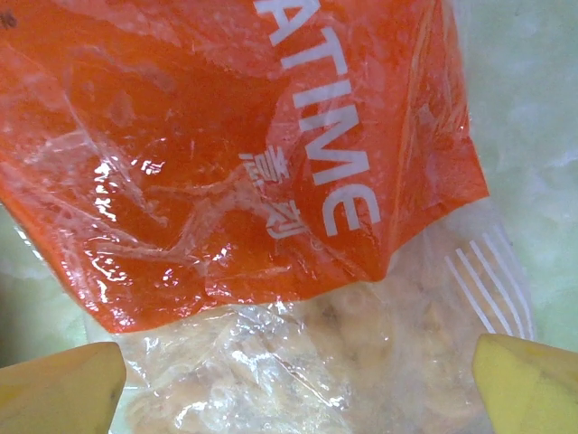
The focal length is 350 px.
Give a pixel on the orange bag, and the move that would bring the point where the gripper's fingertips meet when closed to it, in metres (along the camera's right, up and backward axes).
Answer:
(271,181), offset (-0.007, 0.046, 0.002)

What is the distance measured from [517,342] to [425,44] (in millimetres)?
83

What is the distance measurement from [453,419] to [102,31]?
0.580ft

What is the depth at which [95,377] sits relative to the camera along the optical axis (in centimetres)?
8.2

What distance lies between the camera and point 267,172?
3.56 inches

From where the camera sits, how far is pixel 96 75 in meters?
0.085

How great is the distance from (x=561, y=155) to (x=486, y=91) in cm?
4.4

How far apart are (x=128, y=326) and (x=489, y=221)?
5.63 inches

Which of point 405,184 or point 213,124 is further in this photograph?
point 405,184

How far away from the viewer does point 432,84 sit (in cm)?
11.0

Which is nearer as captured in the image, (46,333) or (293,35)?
(293,35)

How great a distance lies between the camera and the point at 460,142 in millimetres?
132

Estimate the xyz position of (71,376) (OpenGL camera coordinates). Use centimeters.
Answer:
(-4.6, -3.4, -7.4)

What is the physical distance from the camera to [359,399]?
0.125m

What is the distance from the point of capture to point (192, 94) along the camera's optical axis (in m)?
0.086

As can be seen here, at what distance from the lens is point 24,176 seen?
95 mm

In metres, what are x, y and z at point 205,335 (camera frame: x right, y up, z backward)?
(-0.029, -0.039, -0.117)
